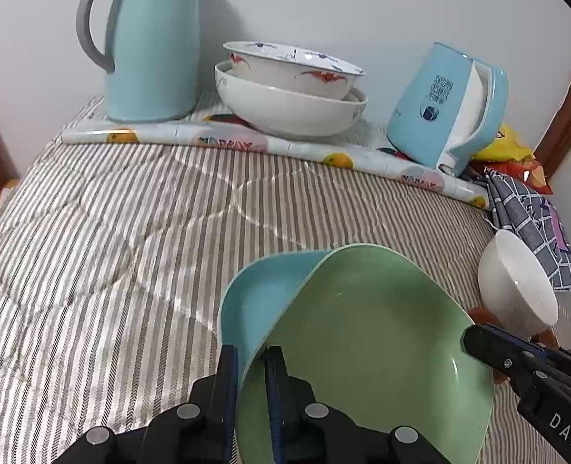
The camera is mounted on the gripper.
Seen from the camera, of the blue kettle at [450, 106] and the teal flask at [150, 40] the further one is the blue kettle.
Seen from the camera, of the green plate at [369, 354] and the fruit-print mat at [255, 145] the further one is the fruit-print mat.
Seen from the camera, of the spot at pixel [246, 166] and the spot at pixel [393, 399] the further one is the spot at pixel [246, 166].
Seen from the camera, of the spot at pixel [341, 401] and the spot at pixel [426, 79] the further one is the spot at pixel [426, 79].
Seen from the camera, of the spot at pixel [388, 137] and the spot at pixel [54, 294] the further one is the spot at pixel [388, 137].
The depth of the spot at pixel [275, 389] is 0.084m.
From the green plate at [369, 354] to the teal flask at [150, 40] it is 0.359m.
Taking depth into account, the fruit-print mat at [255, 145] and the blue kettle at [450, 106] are 0.281m apart.
